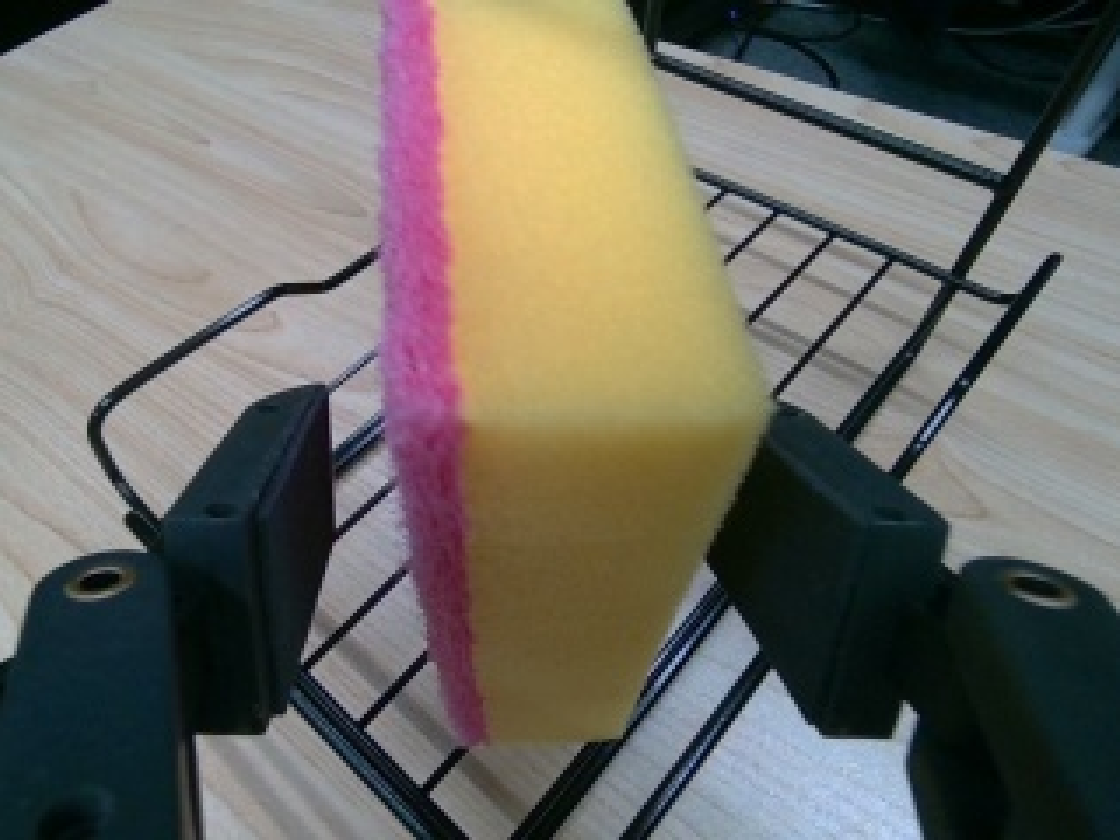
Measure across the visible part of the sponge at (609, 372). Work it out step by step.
Actual span: about 2.7 cm
Endpoints: (383, 372), (757, 372)
Span in the image = 757 - 383 = 374 px
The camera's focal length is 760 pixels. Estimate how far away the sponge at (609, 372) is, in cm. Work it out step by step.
Depth = focal length * actual span / span in the image = 760 * 2.7 / 374 = 5.5 cm
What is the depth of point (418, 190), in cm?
6.8
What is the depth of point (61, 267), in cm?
30.1
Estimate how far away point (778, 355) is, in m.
0.239
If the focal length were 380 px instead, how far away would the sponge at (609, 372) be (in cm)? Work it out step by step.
Depth = focal length * actual span / span in the image = 380 * 2.7 / 374 = 2.7 cm
